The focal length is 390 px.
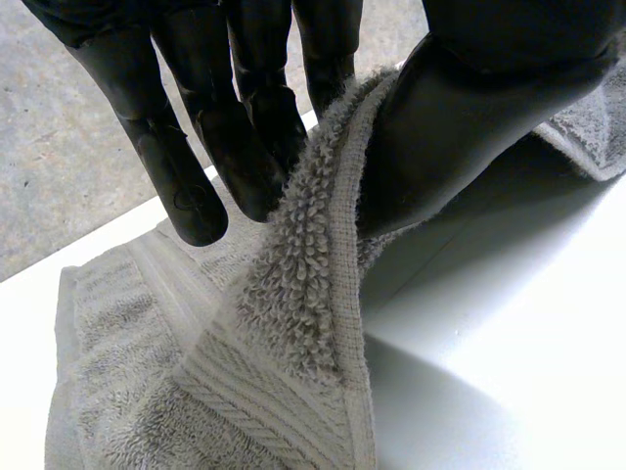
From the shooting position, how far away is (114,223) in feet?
1.869

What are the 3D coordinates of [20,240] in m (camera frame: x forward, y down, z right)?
(0.528, 0.003, -0.408)

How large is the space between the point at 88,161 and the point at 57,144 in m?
0.043

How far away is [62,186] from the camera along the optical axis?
1.797 feet

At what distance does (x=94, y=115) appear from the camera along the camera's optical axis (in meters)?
0.558

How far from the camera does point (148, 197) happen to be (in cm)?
61.8

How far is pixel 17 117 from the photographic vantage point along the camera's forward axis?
19.91 inches

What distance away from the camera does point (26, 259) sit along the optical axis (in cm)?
53.4

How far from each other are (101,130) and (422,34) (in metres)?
0.767

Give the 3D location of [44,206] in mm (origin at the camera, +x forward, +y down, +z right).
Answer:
(539, -46, -381)

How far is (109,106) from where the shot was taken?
0.568 metres

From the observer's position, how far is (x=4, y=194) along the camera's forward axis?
51.0 cm

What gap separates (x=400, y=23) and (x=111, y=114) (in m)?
0.674

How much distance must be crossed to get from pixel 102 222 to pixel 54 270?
4.82 inches

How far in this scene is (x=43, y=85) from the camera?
51.8 cm

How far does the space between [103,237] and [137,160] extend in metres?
0.141

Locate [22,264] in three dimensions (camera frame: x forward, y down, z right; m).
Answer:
(0.532, 0.037, -0.407)
